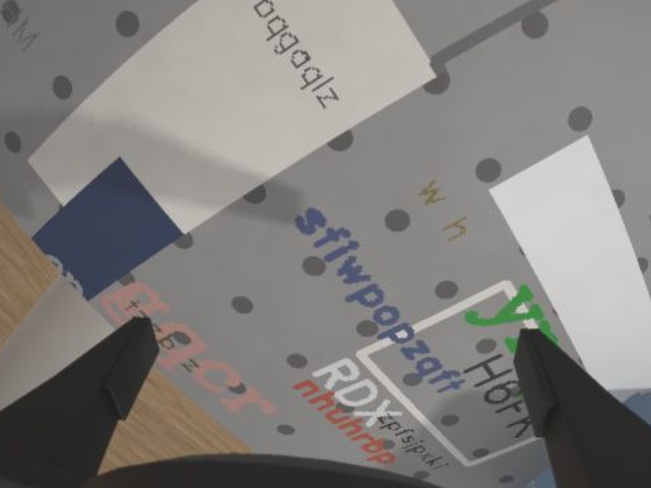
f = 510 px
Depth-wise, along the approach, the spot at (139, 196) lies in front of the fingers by 4.2 centimetres.
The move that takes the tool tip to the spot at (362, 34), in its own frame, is 0.7 centimetres right, 6.1 centimetres up and 4.1 centimetres forward.
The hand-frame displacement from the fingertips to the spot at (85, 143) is 7.6 centimetres left, 3.5 centimetres up and 4.1 centimetres forward.
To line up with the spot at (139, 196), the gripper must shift left.
